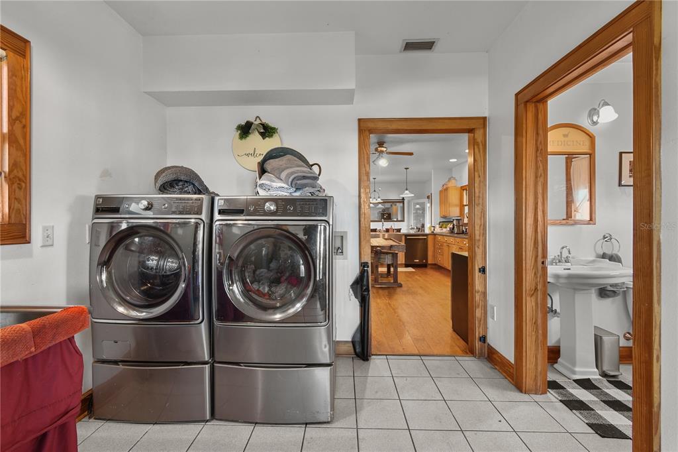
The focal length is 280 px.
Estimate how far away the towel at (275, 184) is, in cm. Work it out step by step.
Endpoints: (256, 188), (294, 189)
Physical size ≈ 26.8 cm
Size in the image = √((294 − 256)² + (189 − 188)²) = 38 px
Distance = focal length × physical size ÷ size in the image = 280 × 26.8 ÷ 38 = 197.5 cm
